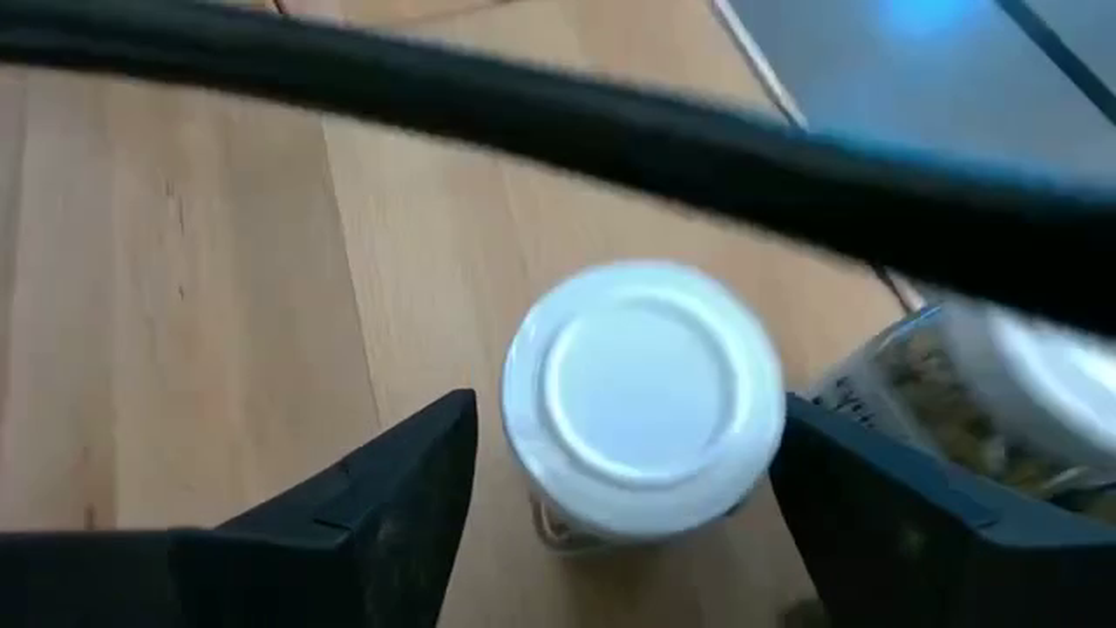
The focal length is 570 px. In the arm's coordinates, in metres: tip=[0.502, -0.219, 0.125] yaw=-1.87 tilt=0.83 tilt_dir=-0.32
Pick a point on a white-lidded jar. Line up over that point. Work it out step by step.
White-lidded jar: at (644, 400)
Spot straight below the gripper: (622, 413)
Error right in the image ≈ 0.001 m
Error up in the image ≈ -0.005 m, ignoring height (the point only appears above the landing spot because of the viewpoint)
Image right, in the arm's axes = (cos(yaw), sin(yaw)) = (cos(-1.87), sin(-1.87)) = (-0.295, -0.956)
Image up, in the arm's axes = (-sin(yaw), cos(yaw)) = (0.956, -0.295)
Move = error right * image right + error up * image up = 0.001 * (-0.295, -0.956) + (-0.005) * (0.956, -0.295) = (-0.005, 0.001) m
Target = tip + move = (0.502, -0.219) + (-0.005, 0.001) = (0.497, -0.218) m
Length of the move = sqrt((-0.005)^2 + 0.001^2) = 0.005 m
Lined up before the move (within 0.02 m)? 0.005 < 0.02, so yes
